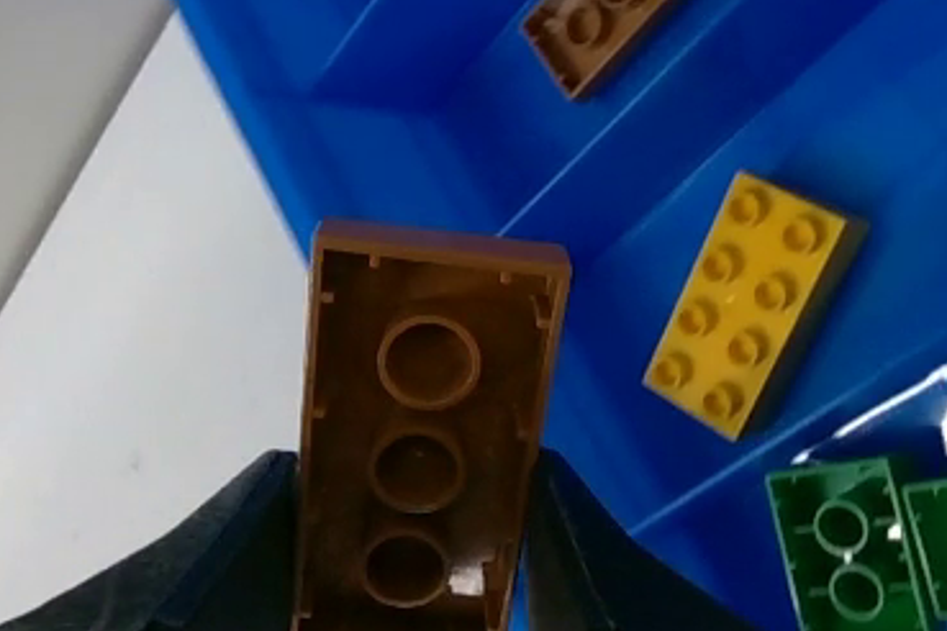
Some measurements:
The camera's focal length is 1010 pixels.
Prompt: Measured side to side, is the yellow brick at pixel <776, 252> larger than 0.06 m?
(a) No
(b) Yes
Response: (a) No

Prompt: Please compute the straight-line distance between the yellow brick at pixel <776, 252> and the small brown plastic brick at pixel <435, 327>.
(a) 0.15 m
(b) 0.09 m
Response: (a) 0.15 m

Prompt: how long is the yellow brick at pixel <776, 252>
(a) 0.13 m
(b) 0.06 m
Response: (b) 0.06 m

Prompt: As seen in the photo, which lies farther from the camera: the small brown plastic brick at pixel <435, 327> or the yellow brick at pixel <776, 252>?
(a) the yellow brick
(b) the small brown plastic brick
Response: (a) the yellow brick

